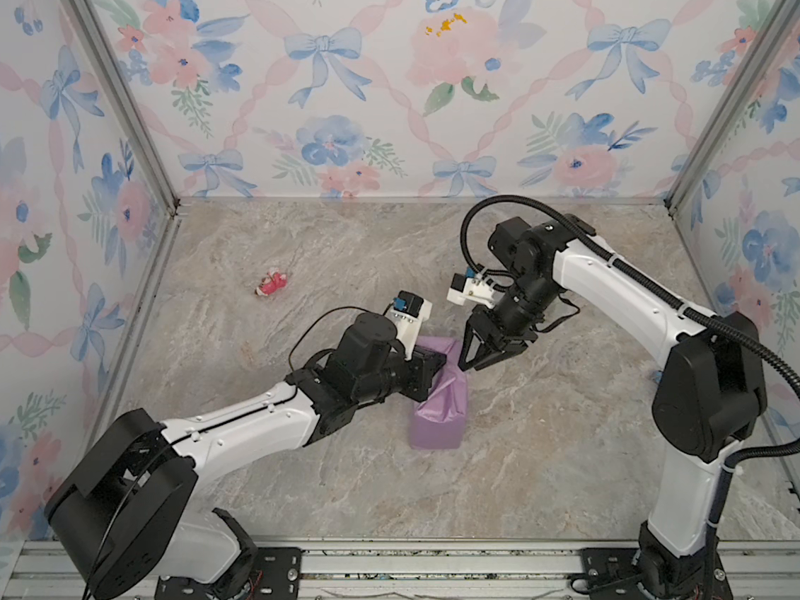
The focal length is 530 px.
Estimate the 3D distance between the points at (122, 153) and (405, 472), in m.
0.842
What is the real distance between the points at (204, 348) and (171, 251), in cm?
29.1
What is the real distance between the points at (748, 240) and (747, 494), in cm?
47.6
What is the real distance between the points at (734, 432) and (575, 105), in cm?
74.9
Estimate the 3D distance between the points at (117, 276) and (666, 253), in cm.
116.4
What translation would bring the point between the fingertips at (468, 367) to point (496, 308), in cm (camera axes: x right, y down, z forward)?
3.4, -9.6, -4.3
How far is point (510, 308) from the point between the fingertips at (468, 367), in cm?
13.0
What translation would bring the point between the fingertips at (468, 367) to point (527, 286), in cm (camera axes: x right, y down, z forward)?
6.9, -12.9, -8.4
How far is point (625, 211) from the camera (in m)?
1.246
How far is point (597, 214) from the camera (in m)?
1.230
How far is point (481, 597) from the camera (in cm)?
74.7
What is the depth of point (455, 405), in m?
0.778
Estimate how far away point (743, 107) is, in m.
1.057
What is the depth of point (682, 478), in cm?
58.6
